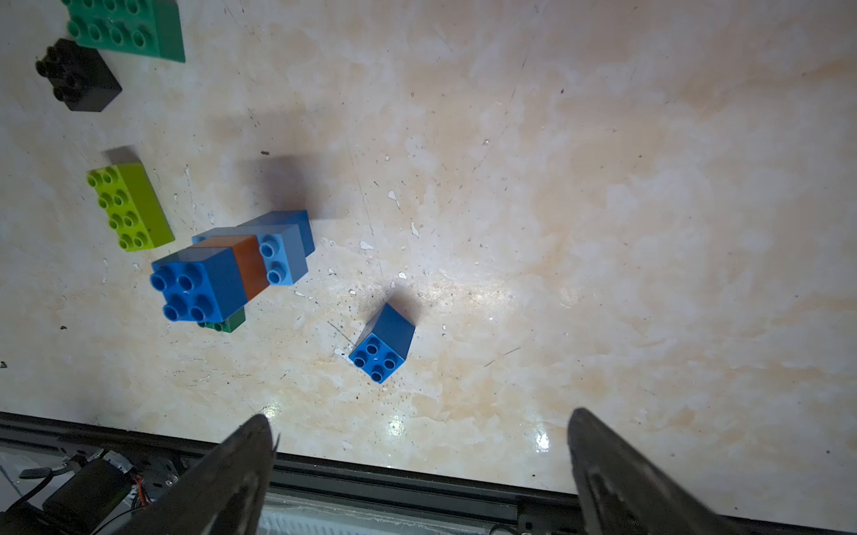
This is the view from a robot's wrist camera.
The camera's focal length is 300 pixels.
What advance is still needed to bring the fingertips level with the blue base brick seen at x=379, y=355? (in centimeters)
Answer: 10.1
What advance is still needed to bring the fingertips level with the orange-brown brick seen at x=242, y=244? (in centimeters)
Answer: 9.0
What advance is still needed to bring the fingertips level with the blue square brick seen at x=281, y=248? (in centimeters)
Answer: 9.8
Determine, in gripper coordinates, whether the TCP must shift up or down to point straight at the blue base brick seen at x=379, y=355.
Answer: down
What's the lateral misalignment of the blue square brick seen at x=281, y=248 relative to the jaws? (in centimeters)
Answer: 8.3 left
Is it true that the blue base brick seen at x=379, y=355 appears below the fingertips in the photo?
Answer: no
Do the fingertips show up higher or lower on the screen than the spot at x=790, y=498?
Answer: higher
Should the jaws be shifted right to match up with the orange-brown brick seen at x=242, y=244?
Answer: no
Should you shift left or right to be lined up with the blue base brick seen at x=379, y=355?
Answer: left
